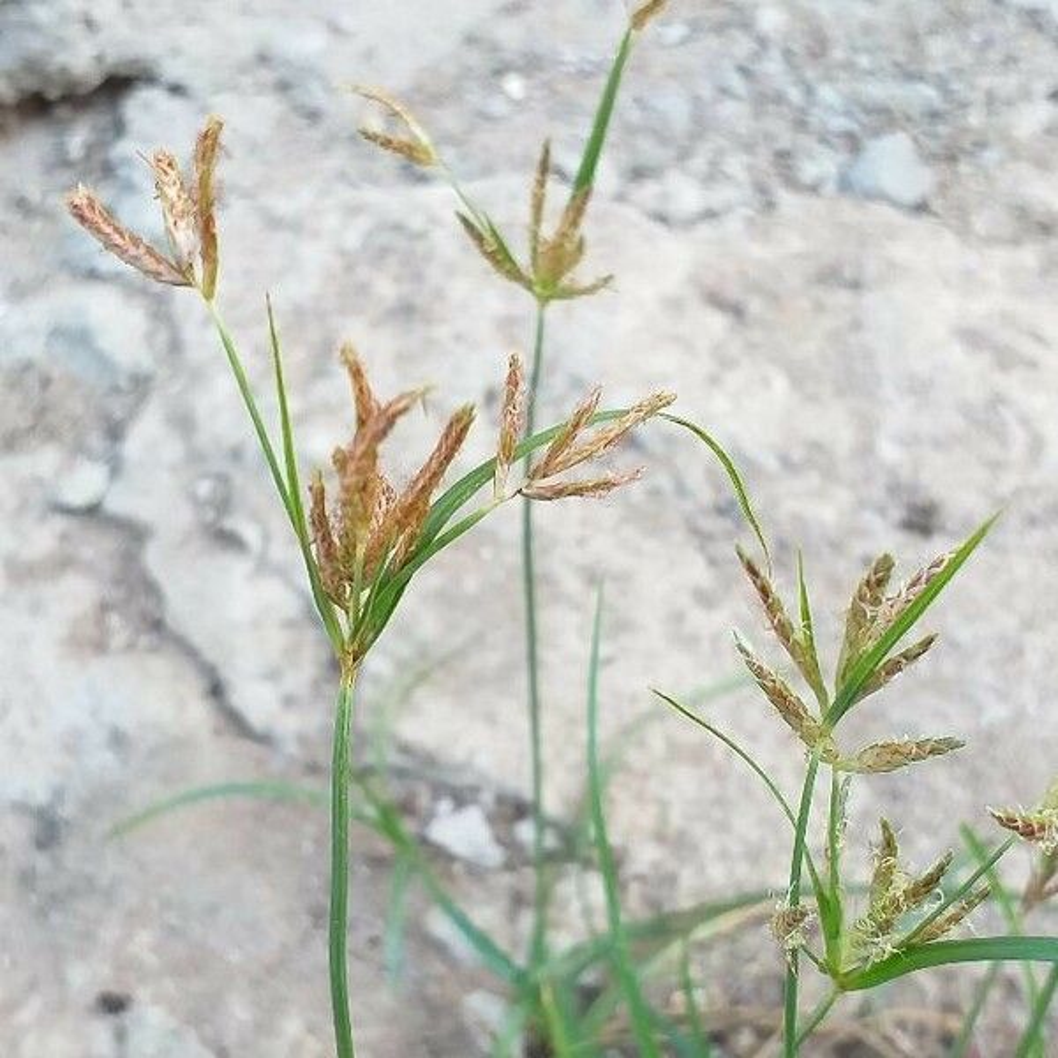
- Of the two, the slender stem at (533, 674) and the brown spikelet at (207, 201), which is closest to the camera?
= brown spikelet
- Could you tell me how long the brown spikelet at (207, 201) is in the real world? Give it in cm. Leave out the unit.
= 2.0
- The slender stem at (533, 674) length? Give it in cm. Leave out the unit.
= 10.8
